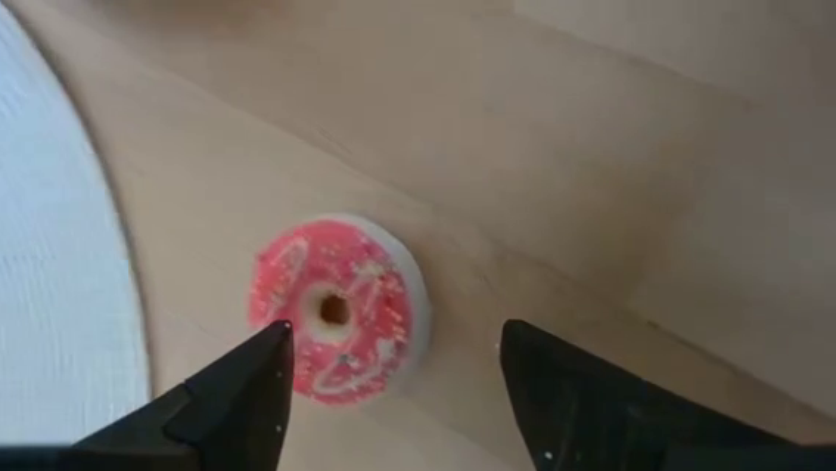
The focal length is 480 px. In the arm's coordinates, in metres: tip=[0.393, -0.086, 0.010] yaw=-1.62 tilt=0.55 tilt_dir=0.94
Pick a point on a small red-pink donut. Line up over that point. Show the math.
Small red-pink donut: pixel (332, 309)
Going straight down, the gripper lands at: (412, 345)
Error right in the picture ≈ -0.024 m
Error up in the picture ≈ 0.006 m
Picture right, in the arm's axes = (cos(yaw), sin(yaw)) = (cos(-1.62), sin(-1.62)) = (-0.049, -0.999)
Picture up, in the arm's axes = (-sin(yaw), cos(yaw)) = (0.999, -0.049)
Move = error right * picture right + error up * picture up = -0.024 * (-0.049, -0.999) + 0.006 * (0.999, -0.049) = (0.007, 0.024) m
Goal = tip + move = (0.393, -0.086) + (0.007, 0.024) = (0.400, -0.062) m
Length of the move = sqrt(0.007^2 + 0.024^2) = 0.025 m
Lined up before moving (within 0.02 m)? 0.025 >= 0.02, so no
